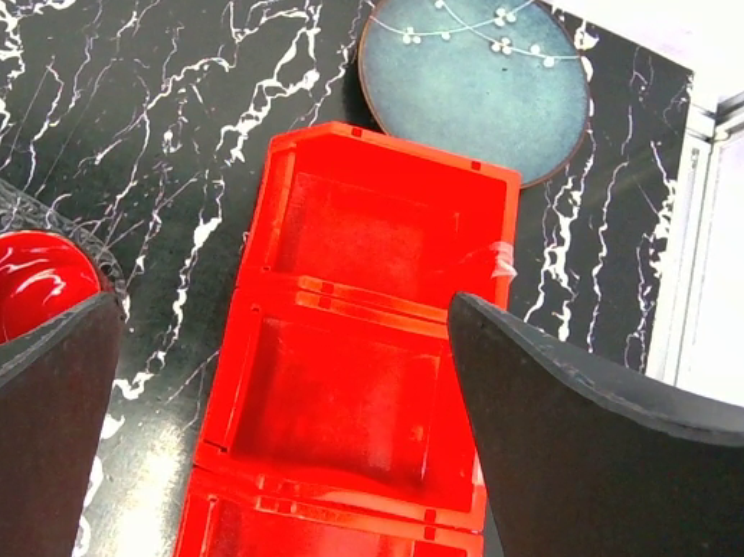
- What is the Euclidean distance from the gripper fingertips to the red bin at (351, 382)? I need it in metres. Digits only.
= 0.295
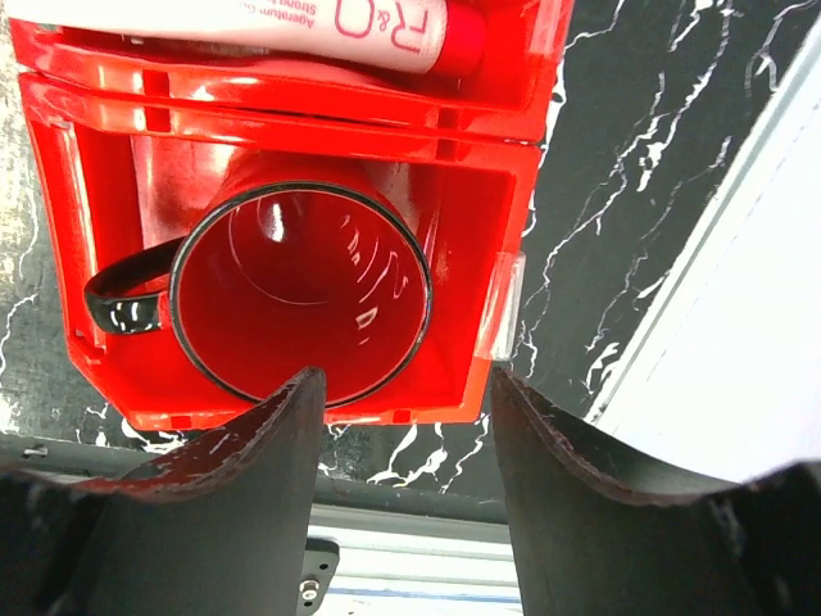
- What is the Euclidean distance from the gripper fingertips to the red cup at (302, 295)? I need it in metres. Digits only.
= 0.120
